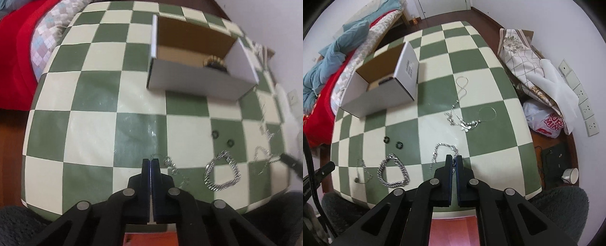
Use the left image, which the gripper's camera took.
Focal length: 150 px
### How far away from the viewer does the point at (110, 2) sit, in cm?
33.4 centimetres

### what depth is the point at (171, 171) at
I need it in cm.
19.8 centimetres

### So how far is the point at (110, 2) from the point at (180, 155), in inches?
18.9 inches

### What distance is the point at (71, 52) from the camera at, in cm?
24.6 centimetres

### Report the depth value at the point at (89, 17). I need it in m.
0.296 metres

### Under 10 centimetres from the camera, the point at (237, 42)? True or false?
false

